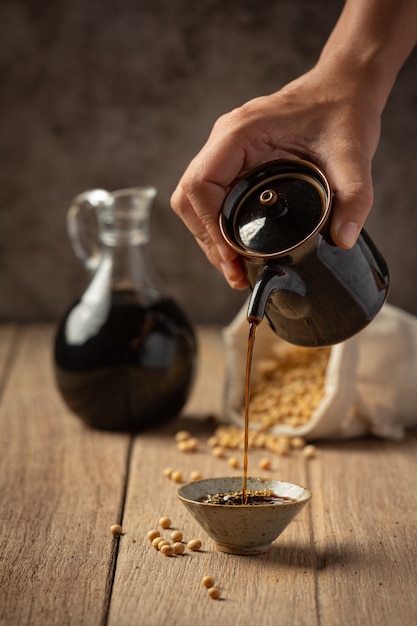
Operator: Calculate the distance from the teapot lid at (275, 208) to point (11, 531). (in centimeters) Leave out the unit.
Robot: 26.8
Operator: What's the depth of the small ceramic bowl at (243, 516) in this frame in centimeters? Leave out the unit.
Robot: 85.5
Operator: The glass pitcher at (122, 321) — depth in centimeters? Leave out the unit.
Robot: 109.2
Operator: Are the camera and the teapot lid at (275, 208) separated by more than 200cm?
Robot: nope
Operator: Is the separation between the dark ceramic teapot at (300, 256) and the camera under 40cm?
Robot: nope
Operator: Is the speckled bowl rim at (238, 486) at a shallower depth than point (371, 343)?
Robot: yep
Operator: what depth is point (41, 93) at
(in centimeters) Leave out the unit.
Robot: 148.8
